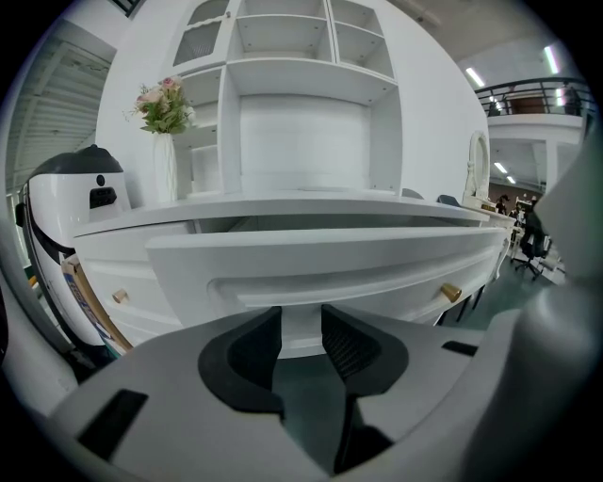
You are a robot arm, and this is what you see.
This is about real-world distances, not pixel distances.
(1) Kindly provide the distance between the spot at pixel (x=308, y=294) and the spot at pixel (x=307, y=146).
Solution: ~73.5 centimetres
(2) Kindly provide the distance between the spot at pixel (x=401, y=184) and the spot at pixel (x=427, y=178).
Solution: ~57.4 centimetres
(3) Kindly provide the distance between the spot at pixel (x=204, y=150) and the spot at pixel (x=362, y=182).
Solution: ~84.7 centimetres
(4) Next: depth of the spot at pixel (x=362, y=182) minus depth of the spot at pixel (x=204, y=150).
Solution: ~16.7 centimetres
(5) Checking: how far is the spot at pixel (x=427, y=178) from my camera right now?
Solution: ~77.2 centimetres
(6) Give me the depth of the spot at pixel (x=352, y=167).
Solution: ~69.7 centimetres
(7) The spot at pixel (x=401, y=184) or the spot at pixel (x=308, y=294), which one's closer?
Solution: the spot at pixel (x=308, y=294)
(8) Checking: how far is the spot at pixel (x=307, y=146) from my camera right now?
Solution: ~63.6 centimetres
